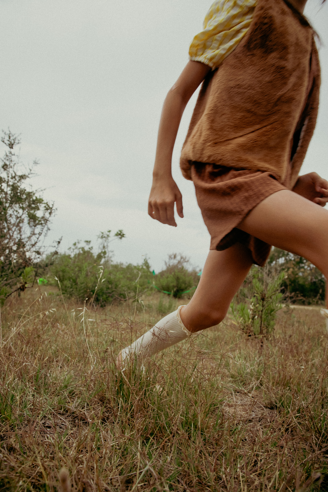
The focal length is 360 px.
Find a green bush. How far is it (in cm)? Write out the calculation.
Location: (259, 301)
Endpoints: (249, 335), (269, 266)
Apparent size = sqrt((269 - 249)^2 + (335 - 266)^2) = 72 px
Actual size ≈ 80.3 cm
Distance from the camera = focal length * actual size / apparent size = 360 * 80.3 / 72 = 401.5 cm
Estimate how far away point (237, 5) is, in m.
1.654
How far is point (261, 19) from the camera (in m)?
1.629
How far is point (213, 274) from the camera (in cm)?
193.4
